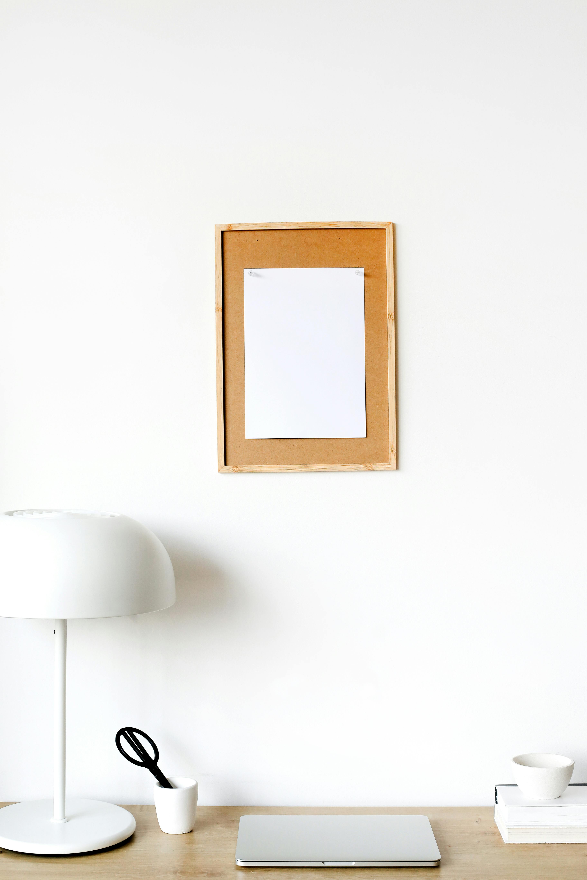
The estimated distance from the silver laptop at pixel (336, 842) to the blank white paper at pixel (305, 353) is 2.6ft.
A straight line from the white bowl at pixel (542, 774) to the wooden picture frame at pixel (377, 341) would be 2.4ft long.
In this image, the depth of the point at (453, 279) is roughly 5.7ft.
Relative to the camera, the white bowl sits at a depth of 5.2ft.
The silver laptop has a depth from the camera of 5.1ft.
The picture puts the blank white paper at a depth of 5.7ft.
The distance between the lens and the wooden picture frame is 5.7ft.
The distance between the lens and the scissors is 5.3ft.
